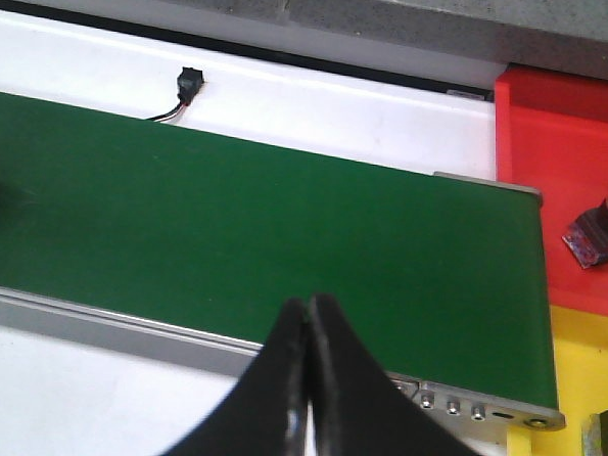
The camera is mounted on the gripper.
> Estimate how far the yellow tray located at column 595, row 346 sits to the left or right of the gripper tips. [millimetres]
204 mm right to line up with the yellow tray located at column 595, row 346.
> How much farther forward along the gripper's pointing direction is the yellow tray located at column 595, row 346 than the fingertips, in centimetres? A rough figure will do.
Around 21 cm forward.
